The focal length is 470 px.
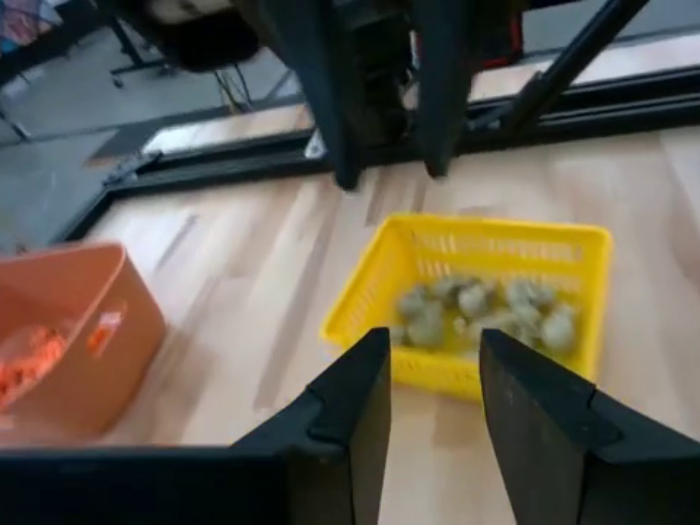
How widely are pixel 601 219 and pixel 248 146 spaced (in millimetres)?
411

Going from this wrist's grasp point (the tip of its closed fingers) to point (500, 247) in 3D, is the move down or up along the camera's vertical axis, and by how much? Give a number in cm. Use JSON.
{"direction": "up", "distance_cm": 3.0}

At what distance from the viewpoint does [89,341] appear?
0.34 meters

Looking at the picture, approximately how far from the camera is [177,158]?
62.9 centimetres

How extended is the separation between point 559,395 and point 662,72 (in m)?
0.50

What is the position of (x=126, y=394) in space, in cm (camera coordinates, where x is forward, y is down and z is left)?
(36.5, 9.8, 16.5)

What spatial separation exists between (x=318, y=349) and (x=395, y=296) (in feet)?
0.23

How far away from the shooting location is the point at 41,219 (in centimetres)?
279.0

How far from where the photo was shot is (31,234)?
2.69 m

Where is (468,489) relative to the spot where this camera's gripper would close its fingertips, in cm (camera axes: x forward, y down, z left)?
(13.7, 10.1, -4.3)

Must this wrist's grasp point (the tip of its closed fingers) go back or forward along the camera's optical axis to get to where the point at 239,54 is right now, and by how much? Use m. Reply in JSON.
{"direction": "forward", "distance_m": 0.093}

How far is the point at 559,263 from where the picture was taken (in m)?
0.29

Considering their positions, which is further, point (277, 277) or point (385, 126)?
point (385, 126)

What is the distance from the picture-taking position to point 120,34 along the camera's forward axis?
410.8 centimetres

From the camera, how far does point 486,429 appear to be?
265mm

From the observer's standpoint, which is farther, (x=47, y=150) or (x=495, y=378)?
(x=47, y=150)

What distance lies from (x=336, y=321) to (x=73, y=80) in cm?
552.3

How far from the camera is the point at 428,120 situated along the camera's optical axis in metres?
0.12

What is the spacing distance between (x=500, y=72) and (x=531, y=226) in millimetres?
351

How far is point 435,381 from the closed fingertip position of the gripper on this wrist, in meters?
0.18

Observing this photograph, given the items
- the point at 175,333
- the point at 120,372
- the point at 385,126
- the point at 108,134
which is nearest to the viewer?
the point at 120,372

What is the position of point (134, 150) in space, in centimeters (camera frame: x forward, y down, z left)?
(309.7, -70.1, 134.2)

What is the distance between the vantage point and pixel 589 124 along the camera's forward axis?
0.41 metres

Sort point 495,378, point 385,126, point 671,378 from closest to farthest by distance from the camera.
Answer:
point 495,378
point 671,378
point 385,126

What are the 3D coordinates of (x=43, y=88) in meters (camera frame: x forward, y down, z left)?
(4.916, -1.713, 3.001)

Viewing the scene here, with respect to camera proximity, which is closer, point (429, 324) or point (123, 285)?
point (429, 324)

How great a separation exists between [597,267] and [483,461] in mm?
127
